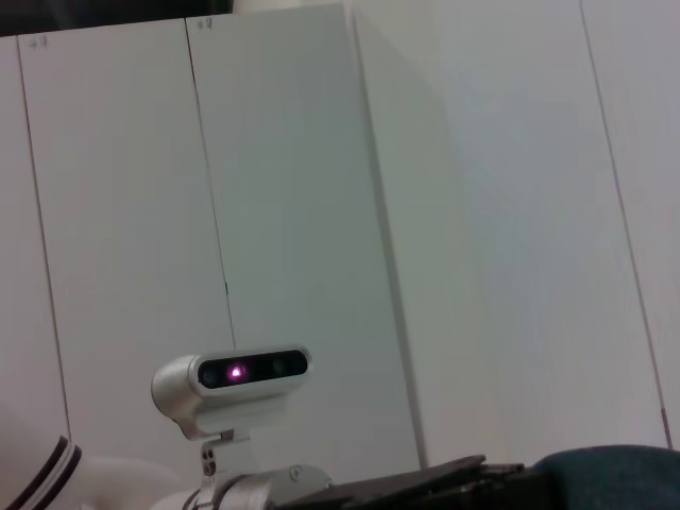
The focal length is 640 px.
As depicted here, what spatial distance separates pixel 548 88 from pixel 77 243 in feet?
2.75

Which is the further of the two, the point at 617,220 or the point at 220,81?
the point at 220,81

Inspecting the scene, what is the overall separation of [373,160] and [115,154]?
0.46 metres

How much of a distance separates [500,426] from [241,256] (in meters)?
0.53

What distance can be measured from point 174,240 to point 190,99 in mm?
258

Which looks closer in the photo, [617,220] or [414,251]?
[617,220]

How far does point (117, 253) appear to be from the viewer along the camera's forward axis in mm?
1127

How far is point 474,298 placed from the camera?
88.3 cm

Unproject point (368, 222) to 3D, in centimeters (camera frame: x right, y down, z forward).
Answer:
(3.9, -6.3, 117.5)

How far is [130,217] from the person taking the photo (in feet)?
3.73

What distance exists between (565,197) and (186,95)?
76.4cm

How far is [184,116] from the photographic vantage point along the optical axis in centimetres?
116.2

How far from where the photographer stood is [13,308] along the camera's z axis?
1.10 meters

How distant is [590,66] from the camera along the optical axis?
1.873ft

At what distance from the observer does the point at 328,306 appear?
45.45 inches

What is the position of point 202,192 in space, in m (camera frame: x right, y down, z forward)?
(-0.258, -0.115, 1.151)

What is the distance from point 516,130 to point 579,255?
157 millimetres

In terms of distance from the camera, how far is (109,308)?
1.12m

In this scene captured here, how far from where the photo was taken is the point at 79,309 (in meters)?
1.11

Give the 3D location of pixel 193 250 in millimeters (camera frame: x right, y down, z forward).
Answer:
(-271, -12, 1139)
